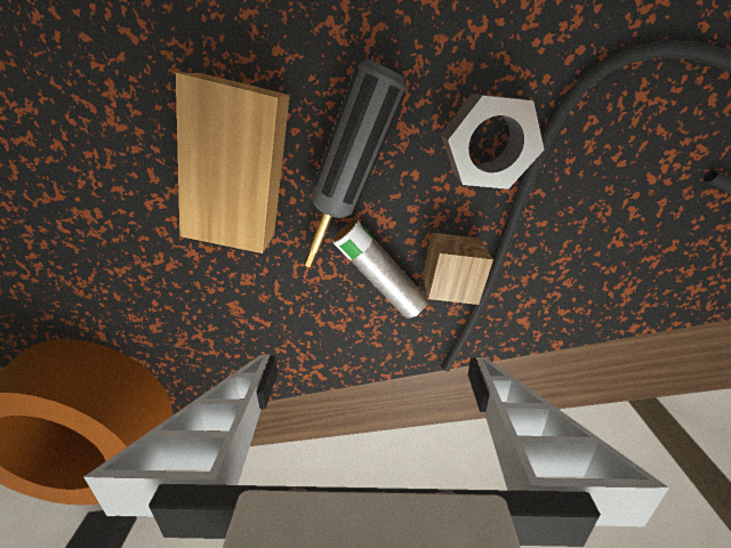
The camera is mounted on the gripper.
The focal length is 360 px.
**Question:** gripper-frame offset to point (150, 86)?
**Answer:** 10.8 cm to the left, then 9.5 cm up, then 8.6 cm forward.

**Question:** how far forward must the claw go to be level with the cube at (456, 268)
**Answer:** 6.1 cm.

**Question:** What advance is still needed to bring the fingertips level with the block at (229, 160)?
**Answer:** 6.2 cm.

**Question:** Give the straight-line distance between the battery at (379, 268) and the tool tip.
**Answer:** 7.1 cm.

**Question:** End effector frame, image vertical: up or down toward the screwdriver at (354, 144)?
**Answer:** Up.

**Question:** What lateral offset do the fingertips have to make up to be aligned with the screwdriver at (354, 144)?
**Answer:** 0.9 cm to the left.

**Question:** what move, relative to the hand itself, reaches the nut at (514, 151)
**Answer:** 6.7 cm to the right, then 6.7 cm up, then 7.5 cm forward.

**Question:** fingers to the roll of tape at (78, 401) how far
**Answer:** 19.7 cm.

